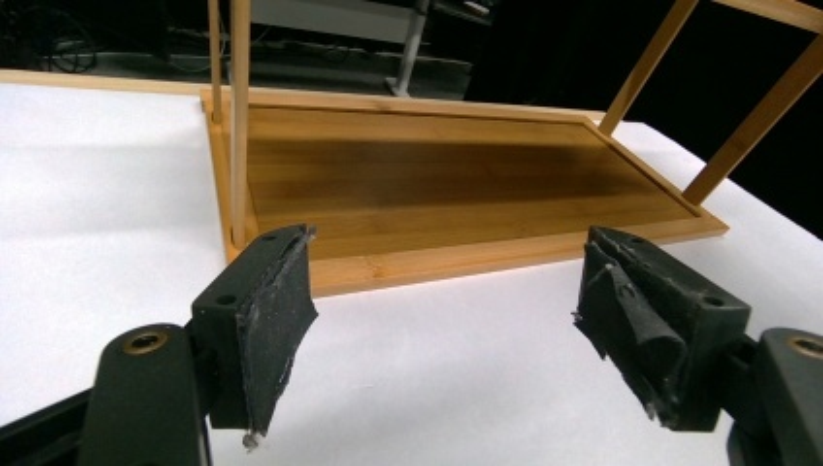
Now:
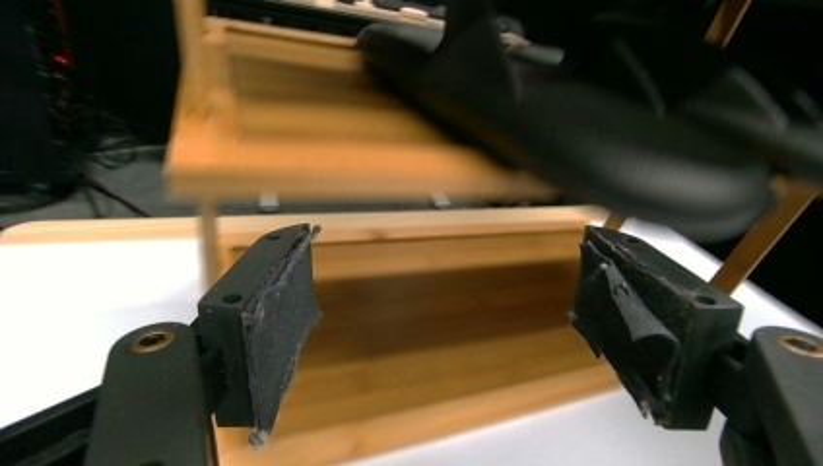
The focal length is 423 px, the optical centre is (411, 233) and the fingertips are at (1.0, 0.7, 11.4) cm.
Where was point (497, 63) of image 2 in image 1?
out of view
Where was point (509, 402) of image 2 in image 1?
[521, 251]
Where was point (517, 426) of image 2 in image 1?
[528, 271]
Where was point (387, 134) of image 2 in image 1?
out of view
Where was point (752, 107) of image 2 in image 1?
out of view
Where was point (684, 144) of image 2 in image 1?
out of view
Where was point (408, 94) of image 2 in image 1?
out of view
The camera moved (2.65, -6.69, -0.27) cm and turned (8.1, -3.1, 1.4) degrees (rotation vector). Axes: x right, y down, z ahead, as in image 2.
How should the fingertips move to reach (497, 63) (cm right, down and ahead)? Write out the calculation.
Same point in image 1: out of view, so can't triangulate
Depth ≈ 16.9 cm
Right of the camera = (x - centre x) * depth / focal length = (497 - 411) * 16.9 / 423 = 3.4 cm
Down from the camera = (y - centre y) * depth / focal length = (63 - 233) * 16.9 / 423 = -6.8 cm
Offset = (right, down, depth) - fingertips = (3.4, -6.8, 16.9) - (1.0, 0.7, 11.4) = (2.4, -7.5, 5.5) cm
Would closing now pinch that exact spot? no
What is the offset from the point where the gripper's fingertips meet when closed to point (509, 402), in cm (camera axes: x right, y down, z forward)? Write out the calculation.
Same point in image 1: (521, 251)
Lens distortion: small
Without the rotation = (521, 251) rotated by (-8.1, 3.1, -1.4) degrees = (549, 309)
Shift in y = 309 - 402 = -93 px
Pixels from centre = 309 - 233 = 76 px
Depth = (focal length * move down - pixels from centre * move ahead) / shift = (423 * (-6.69) - 76 * (-0.27)) / (-93) = (-2829.87 - (-20.52)) / (-93) = -2809.35 / (-93) = 30.2 cm
Right of the camera = (x - centre x) * depth / focal length = (509 - 411) * 30.2 / 423 = 7.0 cm
Down from the camera = (y - centre y) * depth / focal length = (402 - 233) * 30.2 / 423 = 12.1 cm
Offset = (right, down, depth) - fingertips = (7.0, 12.1, 30.2) - (1.0, 0.7, 11.4) = (6.0, 11.4, 18.8) cm
Would closing now pinch that exact spot? no
